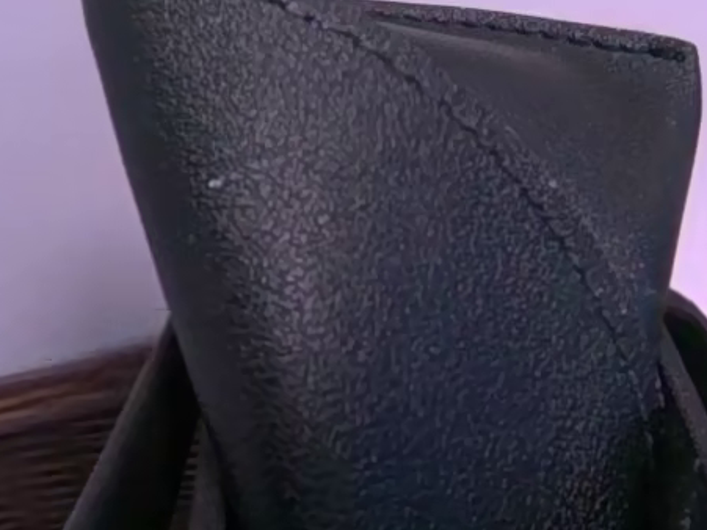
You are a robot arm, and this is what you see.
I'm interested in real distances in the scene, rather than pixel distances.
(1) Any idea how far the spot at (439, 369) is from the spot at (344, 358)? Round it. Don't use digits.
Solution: one centimetre
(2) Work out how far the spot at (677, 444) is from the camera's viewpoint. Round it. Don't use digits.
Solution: ten centimetres
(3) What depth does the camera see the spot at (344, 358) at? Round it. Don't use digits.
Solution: nine centimetres
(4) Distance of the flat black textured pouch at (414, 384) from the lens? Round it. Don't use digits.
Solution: nine centimetres
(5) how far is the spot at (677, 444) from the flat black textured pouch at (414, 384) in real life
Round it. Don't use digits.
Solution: three centimetres
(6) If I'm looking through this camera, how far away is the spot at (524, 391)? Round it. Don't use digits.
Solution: ten centimetres
